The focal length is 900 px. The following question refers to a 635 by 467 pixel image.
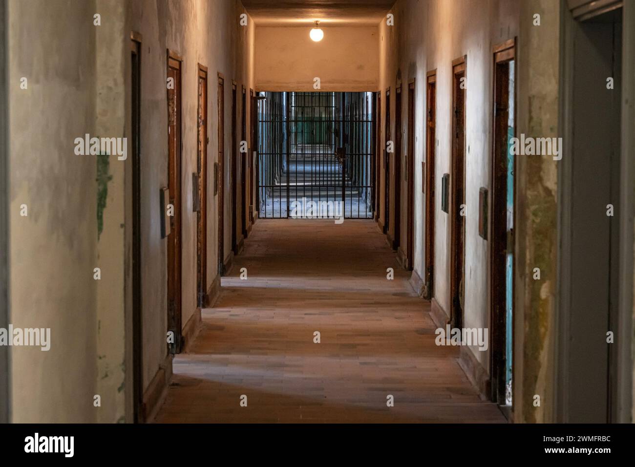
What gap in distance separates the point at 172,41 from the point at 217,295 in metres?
3.59

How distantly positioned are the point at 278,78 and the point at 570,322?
1262cm

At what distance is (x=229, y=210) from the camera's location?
1133cm

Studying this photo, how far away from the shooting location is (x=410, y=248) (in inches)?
424

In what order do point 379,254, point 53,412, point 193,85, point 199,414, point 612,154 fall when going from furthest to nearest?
point 379,254 → point 193,85 → point 199,414 → point 612,154 → point 53,412

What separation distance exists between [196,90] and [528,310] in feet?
14.7

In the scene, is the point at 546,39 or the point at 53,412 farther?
the point at 546,39

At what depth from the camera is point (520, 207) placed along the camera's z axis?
4133mm

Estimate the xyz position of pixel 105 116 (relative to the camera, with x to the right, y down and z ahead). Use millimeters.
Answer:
(-934, -517, 3945)

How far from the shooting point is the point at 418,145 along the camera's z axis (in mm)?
9938

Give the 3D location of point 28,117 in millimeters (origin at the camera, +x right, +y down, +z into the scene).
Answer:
(-964, -385, 2984)

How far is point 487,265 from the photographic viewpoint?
5.84 m

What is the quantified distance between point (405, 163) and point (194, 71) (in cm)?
420

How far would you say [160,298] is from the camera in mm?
5938

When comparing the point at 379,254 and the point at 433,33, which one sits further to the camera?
the point at 379,254

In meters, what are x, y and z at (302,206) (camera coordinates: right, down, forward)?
(-0.32, -0.57, 18.88)

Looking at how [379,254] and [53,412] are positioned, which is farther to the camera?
[379,254]

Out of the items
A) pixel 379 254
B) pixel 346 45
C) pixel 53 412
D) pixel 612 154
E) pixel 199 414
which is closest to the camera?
pixel 53 412

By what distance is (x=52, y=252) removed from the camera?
3260mm

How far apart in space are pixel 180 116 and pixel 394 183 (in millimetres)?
6124

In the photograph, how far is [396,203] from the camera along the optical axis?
12281mm

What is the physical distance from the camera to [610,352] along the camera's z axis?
3926 mm

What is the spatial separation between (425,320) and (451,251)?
1.08 metres
